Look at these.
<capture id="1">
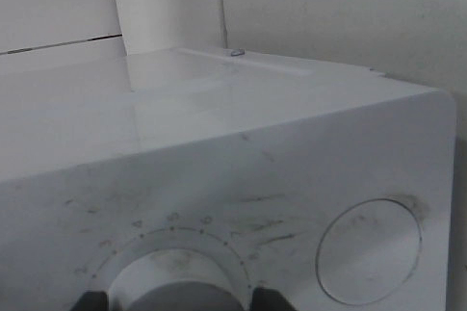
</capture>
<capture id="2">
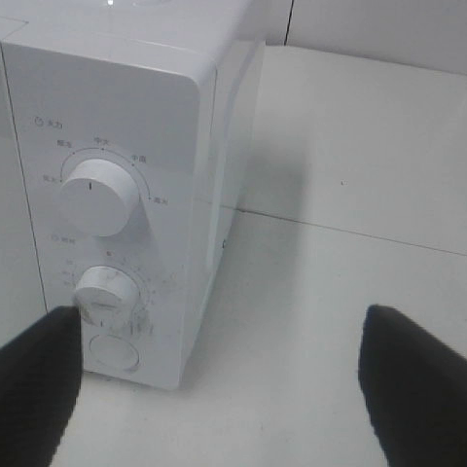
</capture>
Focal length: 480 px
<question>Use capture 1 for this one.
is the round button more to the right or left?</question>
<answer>right</answer>
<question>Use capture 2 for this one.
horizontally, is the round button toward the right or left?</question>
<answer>left</answer>
